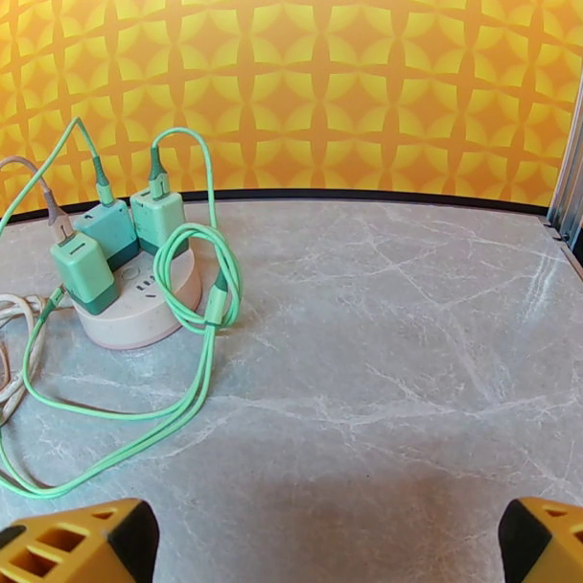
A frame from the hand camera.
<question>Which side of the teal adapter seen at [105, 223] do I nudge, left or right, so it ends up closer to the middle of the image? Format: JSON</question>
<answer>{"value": "left"}</answer>
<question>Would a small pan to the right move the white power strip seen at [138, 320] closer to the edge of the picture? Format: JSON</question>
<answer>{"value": "yes"}</answer>
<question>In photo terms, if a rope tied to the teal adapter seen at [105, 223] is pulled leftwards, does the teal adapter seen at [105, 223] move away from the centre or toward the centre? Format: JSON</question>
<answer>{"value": "away from the centre"}</answer>
